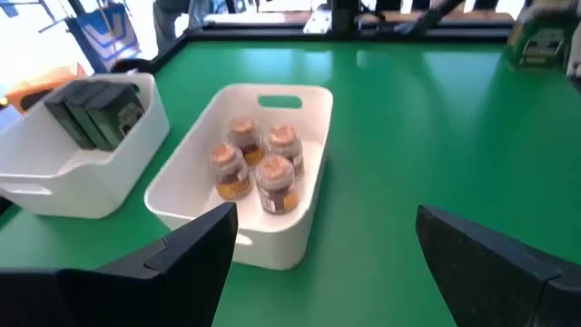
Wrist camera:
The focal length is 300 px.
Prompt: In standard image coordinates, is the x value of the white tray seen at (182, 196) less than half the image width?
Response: Yes

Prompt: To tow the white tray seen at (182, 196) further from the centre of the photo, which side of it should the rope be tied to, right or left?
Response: Left

